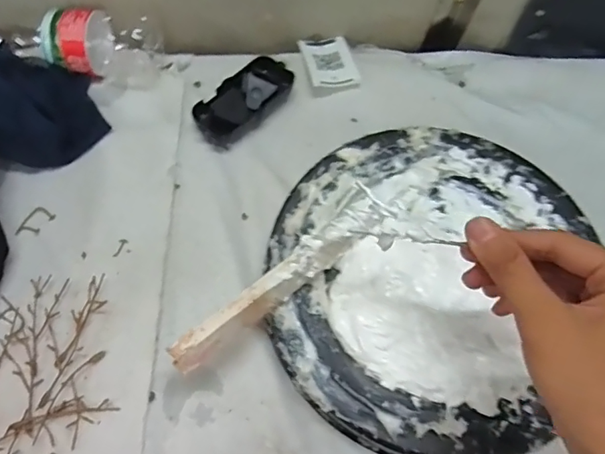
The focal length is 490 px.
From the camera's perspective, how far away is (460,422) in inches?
14.23

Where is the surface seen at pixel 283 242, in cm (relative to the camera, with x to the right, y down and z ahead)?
(-1.6, 1.3, 41.5)

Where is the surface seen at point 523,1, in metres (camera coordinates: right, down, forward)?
(0.228, -0.234, 0.527)

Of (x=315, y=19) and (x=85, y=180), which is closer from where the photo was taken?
(x=85, y=180)

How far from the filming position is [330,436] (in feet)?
1.28

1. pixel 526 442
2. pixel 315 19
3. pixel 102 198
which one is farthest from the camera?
pixel 315 19

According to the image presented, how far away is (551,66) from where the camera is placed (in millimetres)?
567

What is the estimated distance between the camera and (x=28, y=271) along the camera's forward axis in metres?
0.43

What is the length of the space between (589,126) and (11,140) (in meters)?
0.59

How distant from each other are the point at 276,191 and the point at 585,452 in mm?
318

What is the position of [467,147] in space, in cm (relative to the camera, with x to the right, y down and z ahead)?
(14.9, -7.2, 45.7)

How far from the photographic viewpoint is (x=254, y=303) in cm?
36.2

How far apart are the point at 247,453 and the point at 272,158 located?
269 millimetres

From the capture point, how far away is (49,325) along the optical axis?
0.41 metres

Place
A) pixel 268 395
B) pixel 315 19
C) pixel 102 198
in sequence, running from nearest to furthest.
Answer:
1. pixel 268 395
2. pixel 102 198
3. pixel 315 19

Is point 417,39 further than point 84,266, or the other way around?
point 417,39

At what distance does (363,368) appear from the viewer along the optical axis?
1.234 feet

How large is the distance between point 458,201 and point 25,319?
39.6 centimetres

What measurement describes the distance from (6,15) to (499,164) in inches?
21.46

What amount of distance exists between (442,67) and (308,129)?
0.18 meters

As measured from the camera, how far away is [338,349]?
0.38 meters

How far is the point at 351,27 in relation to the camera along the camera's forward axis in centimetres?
54.8

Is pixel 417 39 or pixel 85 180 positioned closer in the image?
pixel 85 180
